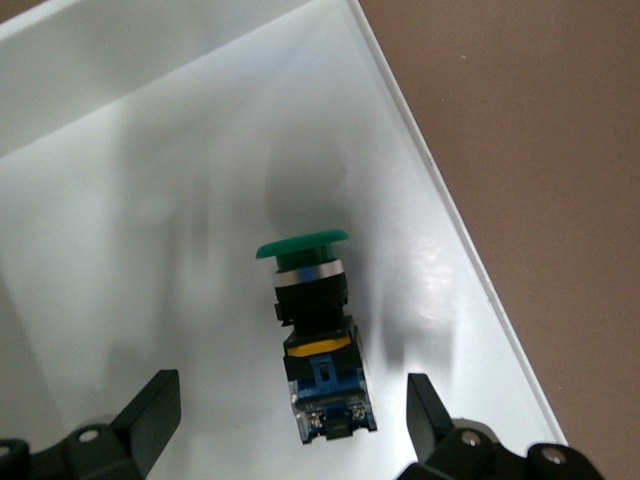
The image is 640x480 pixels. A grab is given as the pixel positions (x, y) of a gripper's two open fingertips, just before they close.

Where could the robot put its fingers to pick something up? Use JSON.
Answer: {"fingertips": [[263, 332], [383, 314]]}

